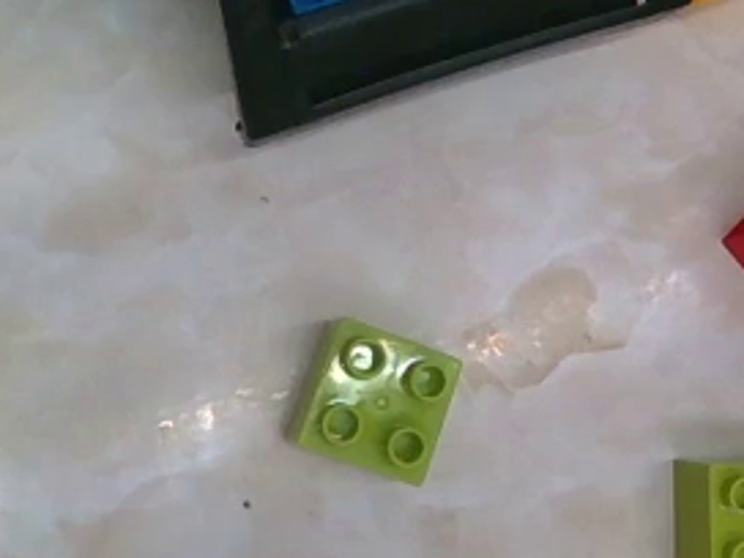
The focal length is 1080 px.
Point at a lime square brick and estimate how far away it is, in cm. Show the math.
Location: (376, 400)
Edges: (307, 375), (440, 425)
Size in pixels = √((440 − 307)² + (425 − 375)²) = 142 px
Real size ≈ 3.3 cm
Depth = focal length × real size / size in pixels = 1080 × 3.3 / 142 = 25.1 cm
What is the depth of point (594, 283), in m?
0.293
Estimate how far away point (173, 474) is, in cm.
25.4
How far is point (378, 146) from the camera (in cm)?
27.8
